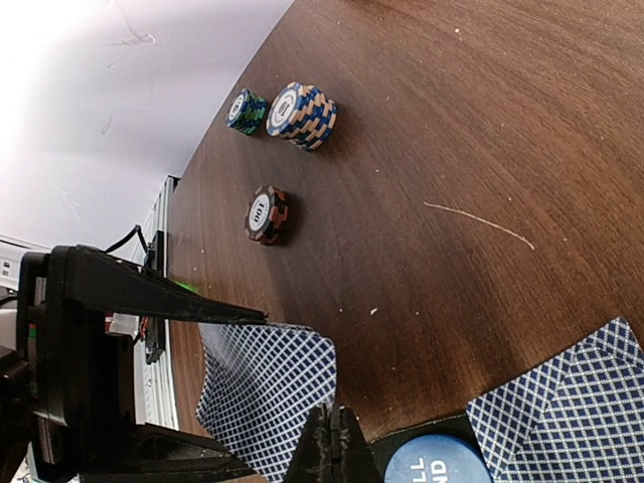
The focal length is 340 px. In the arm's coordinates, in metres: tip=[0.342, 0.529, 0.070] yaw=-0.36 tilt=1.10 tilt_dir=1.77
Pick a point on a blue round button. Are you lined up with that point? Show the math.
Blue round button: pixel (435, 458)
Where the gripper would land if it went straight down: (421, 408)
Offset right in the picture ≈ 0.010 m
Offset up in the picture ≈ -0.020 m
Picture right, in the arm's axes = (cos(yaw), sin(yaw)) = (cos(-0.36), sin(-0.36)) = (0.936, -0.352)
Picture up, in the arm's axes = (-sin(yaw), cos(yaw)) = (0.352, 0.936)
Move = offset right × picture right + offset up × picture up = 0.010 × (0.936, -0.352) + (-0.020) × (0.352, 0.936) = (0.002, -0.022) m
New position = tip + move = (0.342, 0.529) + (0.002, -0.022) = (0.344, 0.507) m
Distance to move = √(0.002² + (-0.022)²) = 0.022 m
Lined up (within 0.02 m)? 0.022 ≥ 0.02, so no
